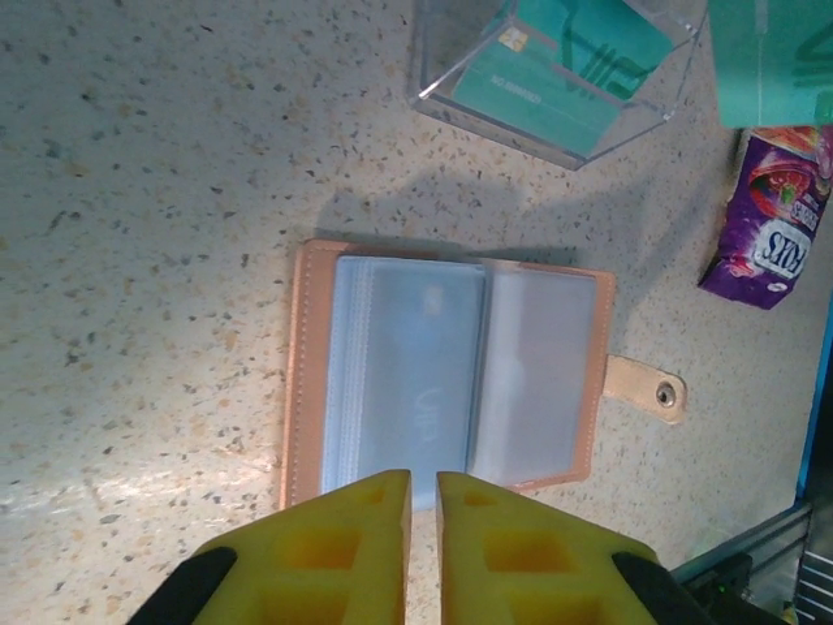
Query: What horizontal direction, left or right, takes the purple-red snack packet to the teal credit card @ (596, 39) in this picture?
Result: Left.
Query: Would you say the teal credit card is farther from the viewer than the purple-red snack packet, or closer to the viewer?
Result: Closer.
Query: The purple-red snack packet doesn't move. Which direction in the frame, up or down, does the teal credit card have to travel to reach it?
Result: Down.
